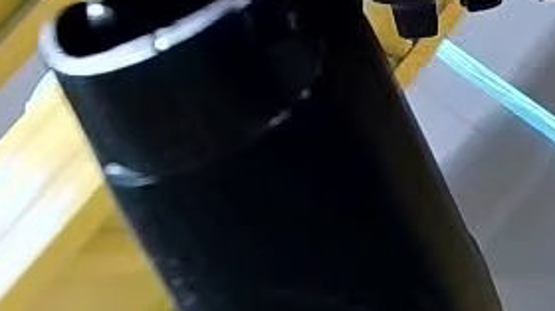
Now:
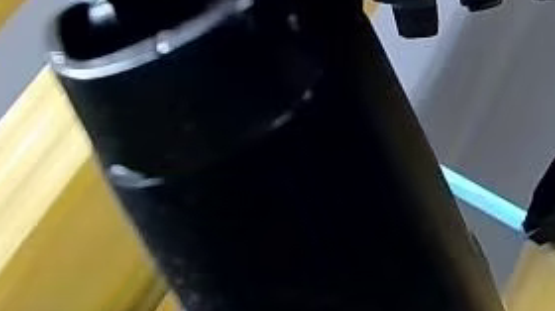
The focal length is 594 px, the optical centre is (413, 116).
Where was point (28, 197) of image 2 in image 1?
hidden
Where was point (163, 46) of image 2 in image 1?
on the gripper
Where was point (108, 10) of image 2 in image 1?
on the gripper
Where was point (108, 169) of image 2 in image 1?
on the gripper
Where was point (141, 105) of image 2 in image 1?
on the gripper
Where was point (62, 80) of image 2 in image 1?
on the gripper
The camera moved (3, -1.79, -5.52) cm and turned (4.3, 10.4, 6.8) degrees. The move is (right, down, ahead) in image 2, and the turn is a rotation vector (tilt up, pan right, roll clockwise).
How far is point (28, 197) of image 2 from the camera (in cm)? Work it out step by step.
Same point in image 1: hidden, so can't triangulate
Estimated depth ≈ 30.7 cm
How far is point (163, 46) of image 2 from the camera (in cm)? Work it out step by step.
Same point in image 1: it moves with the camera, so can't triangulate
Estimated depth ≈ 5.1 cm
